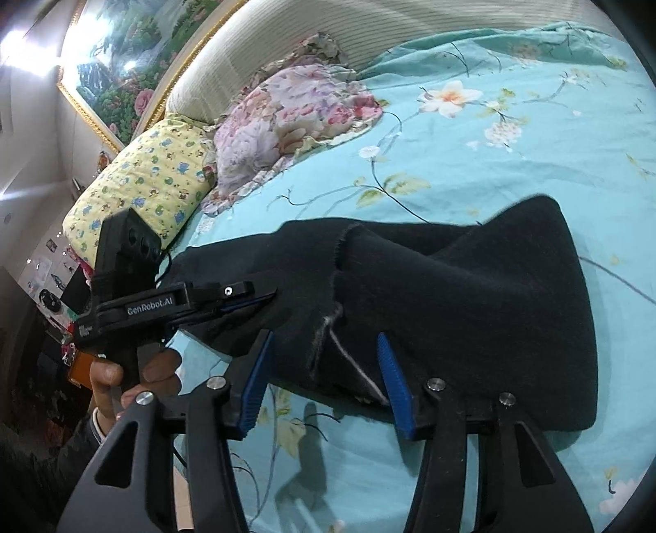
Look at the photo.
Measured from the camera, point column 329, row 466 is 5.0 inches away.
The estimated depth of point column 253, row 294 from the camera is 8.1 inches.
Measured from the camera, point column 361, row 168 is 12.2 inches away.
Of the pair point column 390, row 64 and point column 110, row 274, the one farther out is point column 390, row 64.
